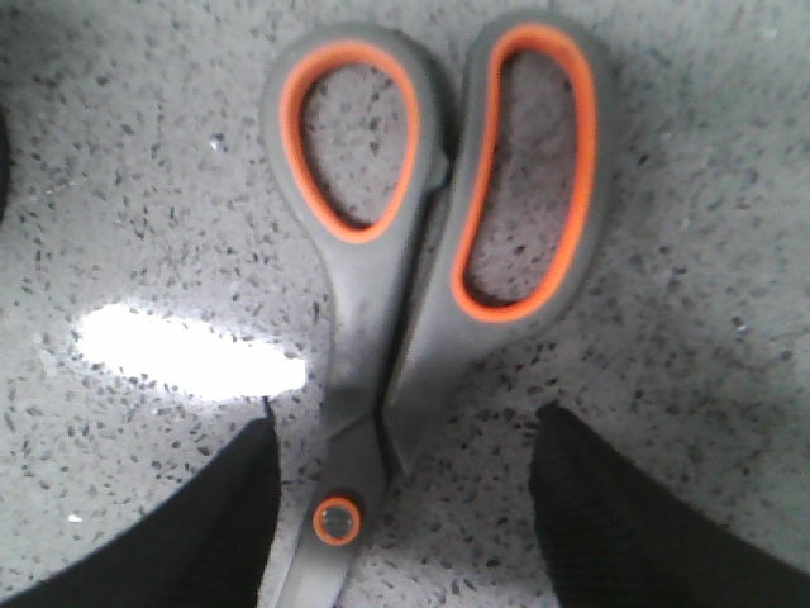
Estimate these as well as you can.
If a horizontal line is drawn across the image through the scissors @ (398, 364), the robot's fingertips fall below it.
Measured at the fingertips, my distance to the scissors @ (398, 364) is 2.3 centimetres.
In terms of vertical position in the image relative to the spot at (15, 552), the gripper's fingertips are further up.
